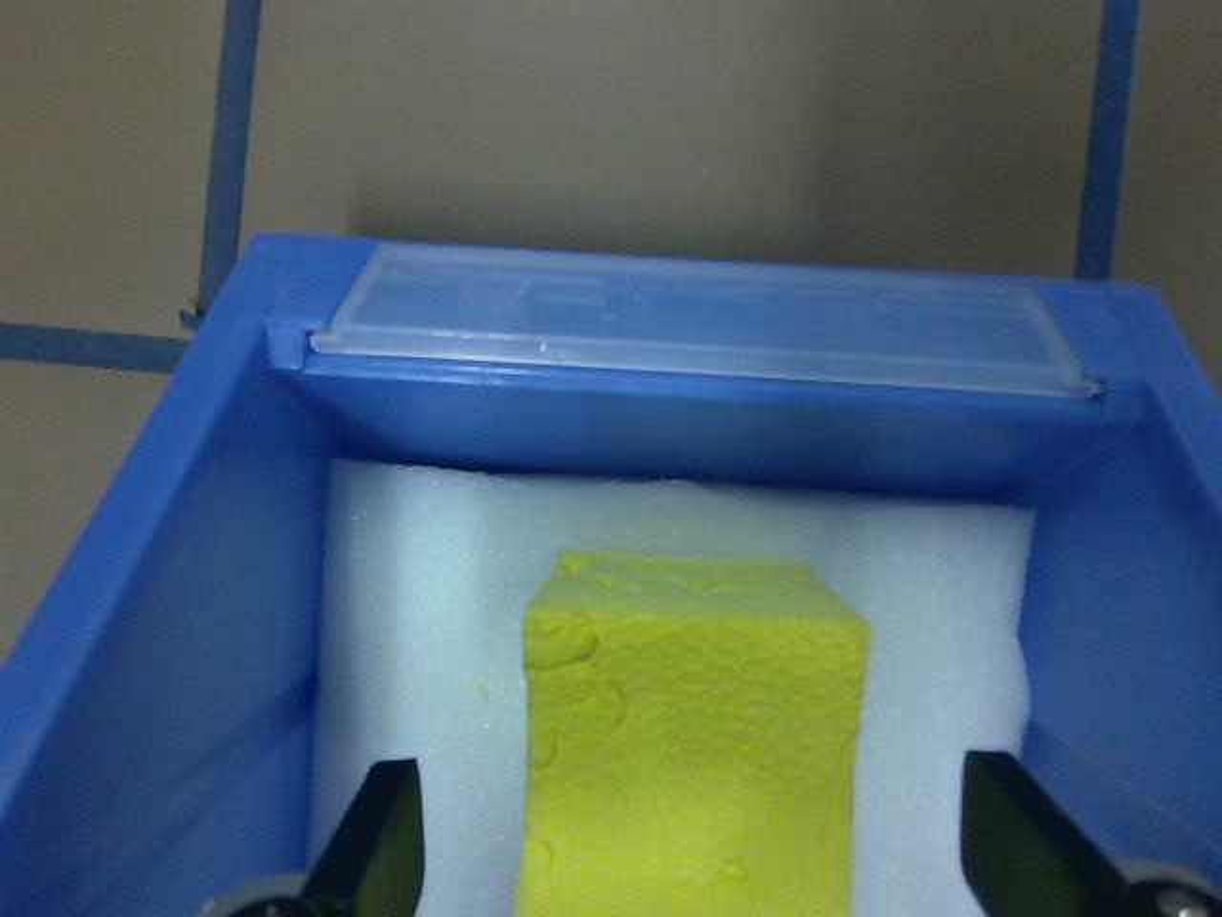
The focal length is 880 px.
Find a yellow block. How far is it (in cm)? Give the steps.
Pixel: (694, 682)
Edges: (530, 733), (854, 742)
Size in the image = sqrt((854 - 530)^2 + (742 - 733)^2) = 324 px
Real size: about 5.5 cm
Distance = focal length * real size / size in the image = 880 * 5.5 / 324 = 14.9 cm
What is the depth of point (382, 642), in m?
0.212
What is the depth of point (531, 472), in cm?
21.6
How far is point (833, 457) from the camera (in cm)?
19.9
